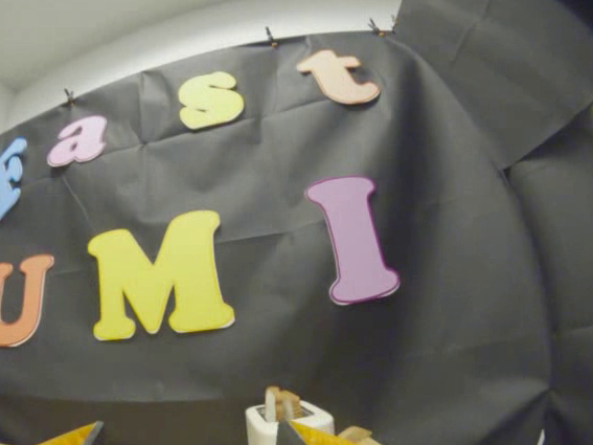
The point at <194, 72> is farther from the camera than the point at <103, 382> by 46.1 cm.
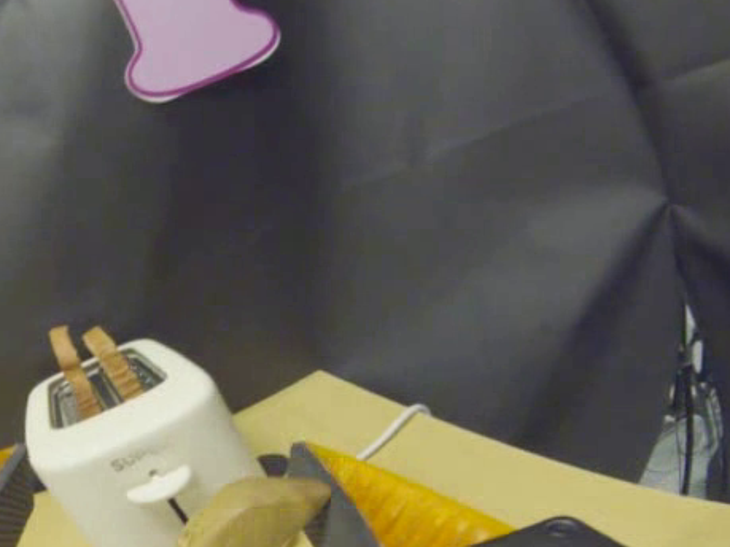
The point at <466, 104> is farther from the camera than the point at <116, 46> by 12.6 cm.
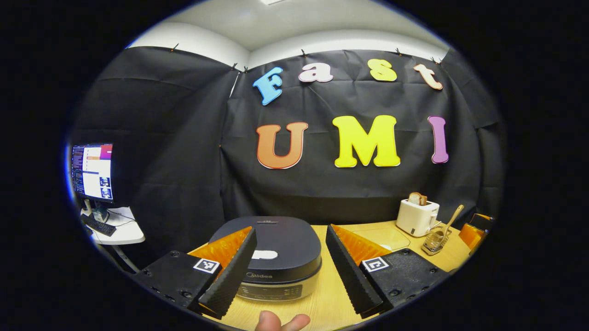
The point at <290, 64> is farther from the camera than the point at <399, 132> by 29.0 cm.
